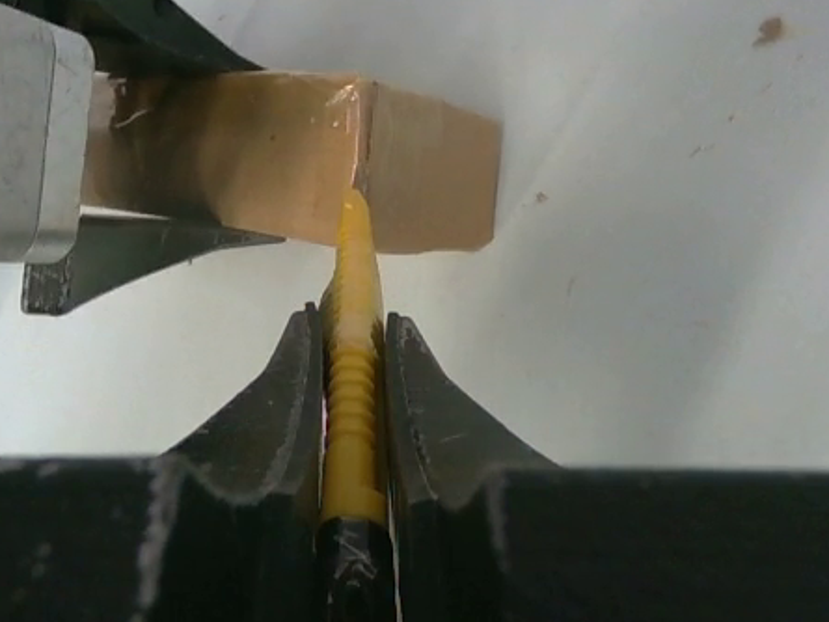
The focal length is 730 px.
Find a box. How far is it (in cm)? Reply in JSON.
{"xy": [258, 151], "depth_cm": 22.2}
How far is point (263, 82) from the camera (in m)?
0.22
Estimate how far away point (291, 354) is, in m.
0.12
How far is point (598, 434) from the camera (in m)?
0.25
